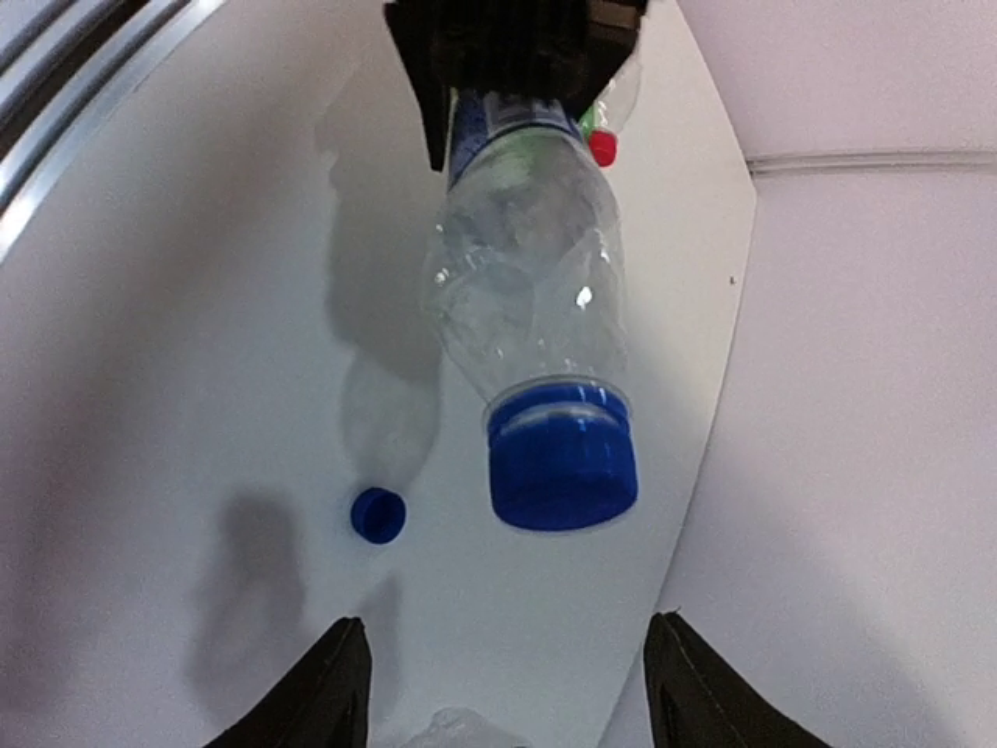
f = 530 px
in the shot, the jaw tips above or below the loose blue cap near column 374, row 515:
Below
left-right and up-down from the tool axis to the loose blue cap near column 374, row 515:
Left: 7cm and down: 10cm
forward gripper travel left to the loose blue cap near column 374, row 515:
16cm
